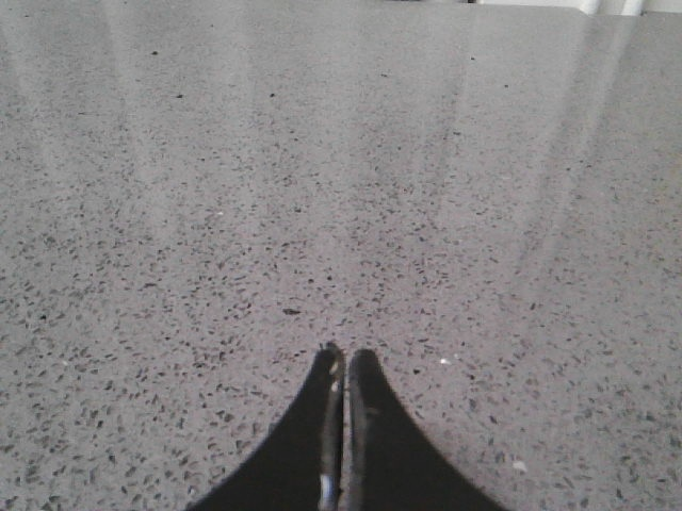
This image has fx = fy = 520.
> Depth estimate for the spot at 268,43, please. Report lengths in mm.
Around 441 mm
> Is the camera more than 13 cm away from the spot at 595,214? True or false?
True
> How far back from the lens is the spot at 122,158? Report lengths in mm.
Around 276 mm
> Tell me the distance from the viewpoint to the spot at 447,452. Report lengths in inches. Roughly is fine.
Around 6 in
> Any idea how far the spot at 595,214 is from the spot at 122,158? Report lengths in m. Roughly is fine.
Around 0.24 m
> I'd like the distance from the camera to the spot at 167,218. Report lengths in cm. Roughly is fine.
Around 23 cm
